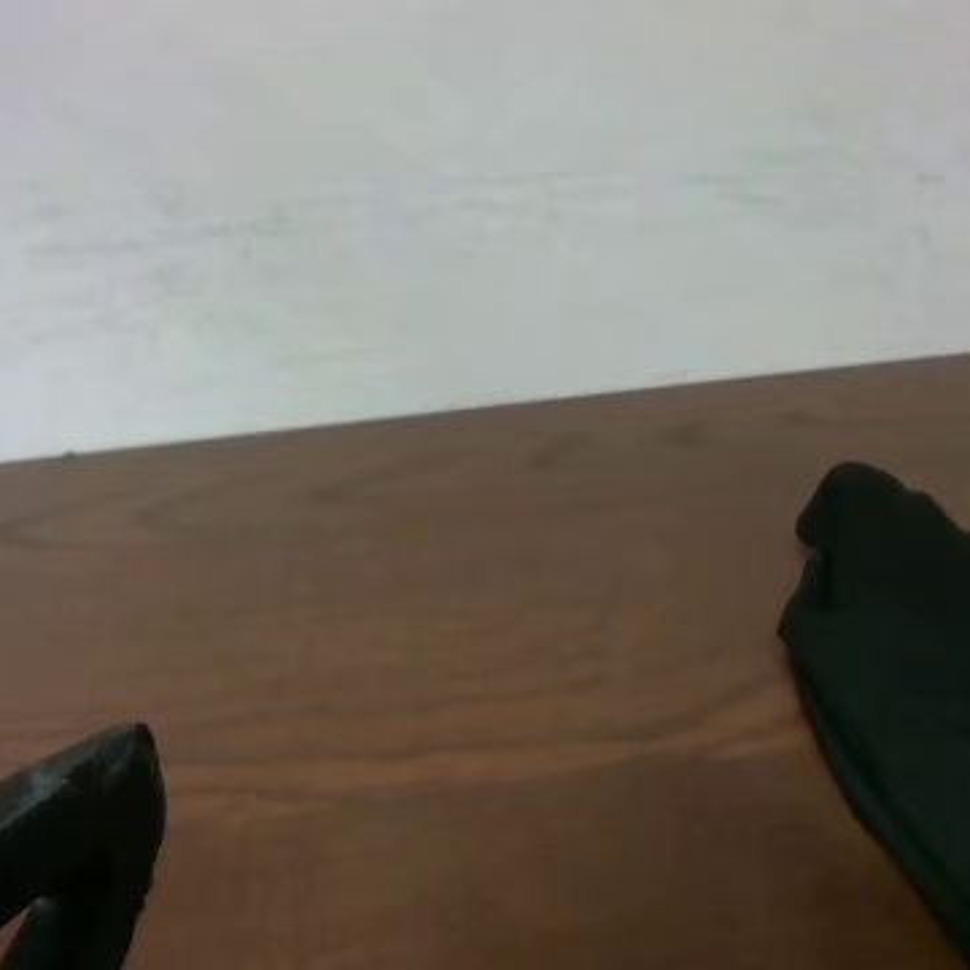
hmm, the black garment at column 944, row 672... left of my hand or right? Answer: Right.
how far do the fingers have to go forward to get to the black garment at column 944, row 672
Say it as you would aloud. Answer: One hundred eighty-one millimetres.
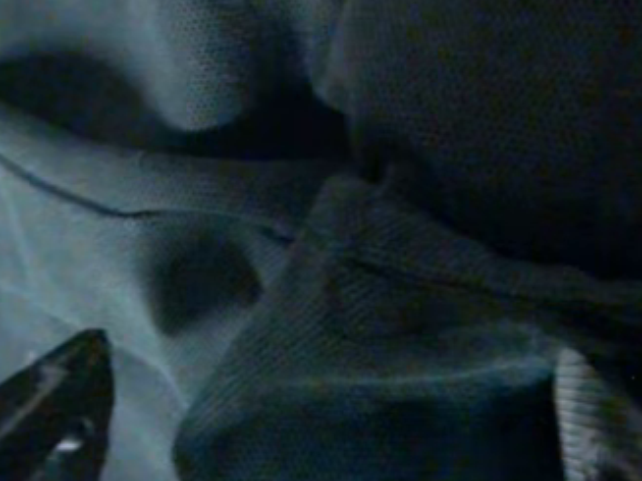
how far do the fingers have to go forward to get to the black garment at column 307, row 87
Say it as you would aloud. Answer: Thirty-two millimetres.
